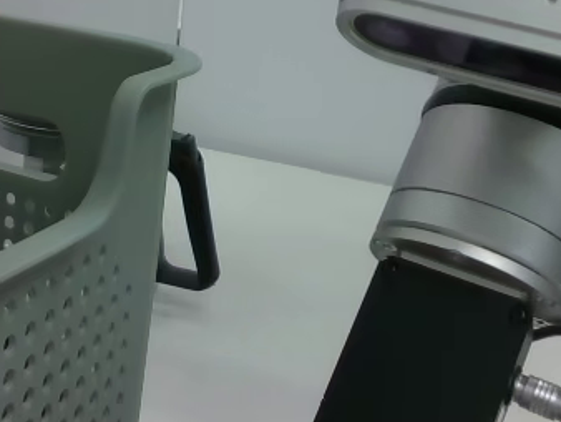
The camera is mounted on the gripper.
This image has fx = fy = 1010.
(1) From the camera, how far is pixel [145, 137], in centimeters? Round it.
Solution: 31 centimeters
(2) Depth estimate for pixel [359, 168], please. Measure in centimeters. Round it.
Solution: 95 centimeters
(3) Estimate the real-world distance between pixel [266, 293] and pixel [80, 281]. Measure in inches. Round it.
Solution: 14 inches
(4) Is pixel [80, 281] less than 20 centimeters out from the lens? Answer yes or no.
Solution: No
